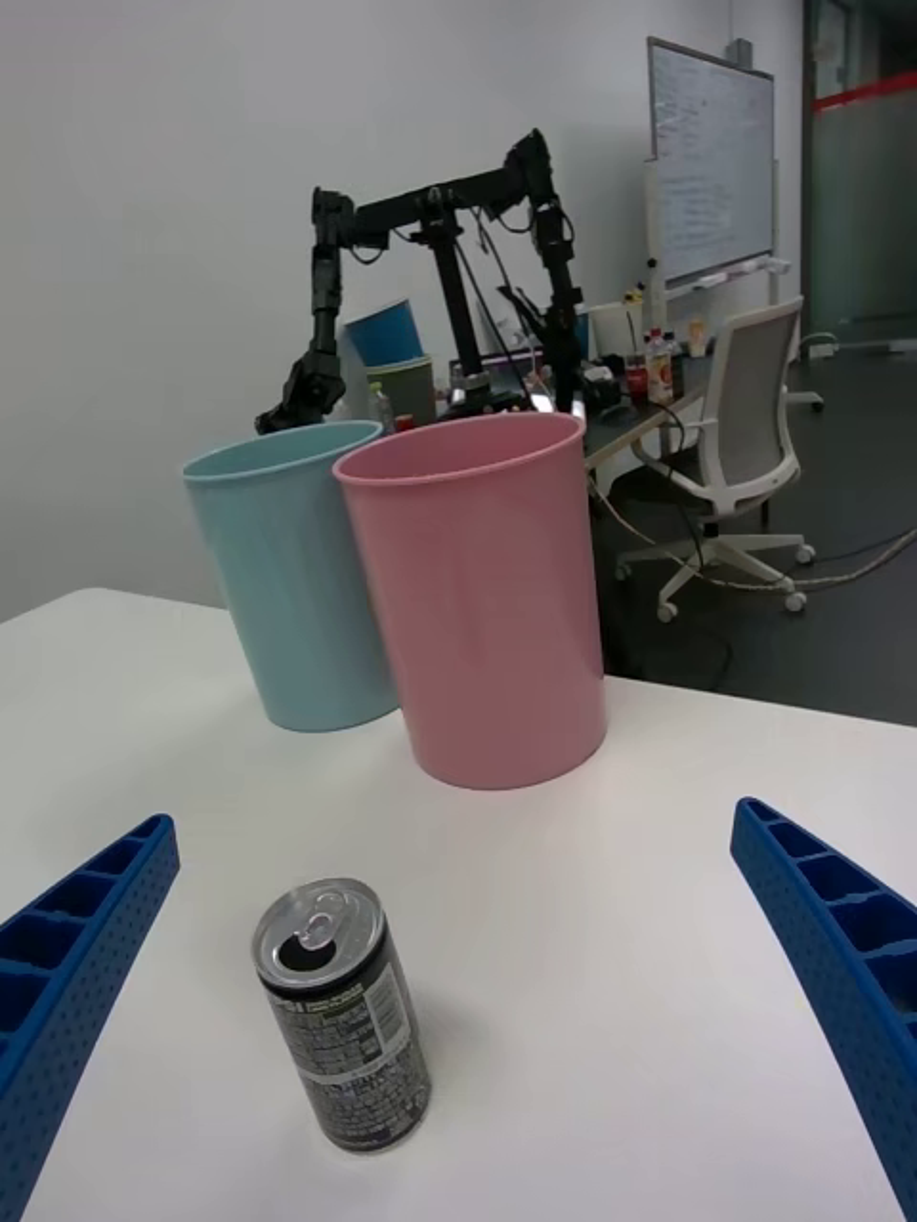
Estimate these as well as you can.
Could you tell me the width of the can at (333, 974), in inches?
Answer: 2.0 inches
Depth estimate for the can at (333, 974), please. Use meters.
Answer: 0.269 meters
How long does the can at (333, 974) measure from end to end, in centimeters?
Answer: 11.2 centimeters
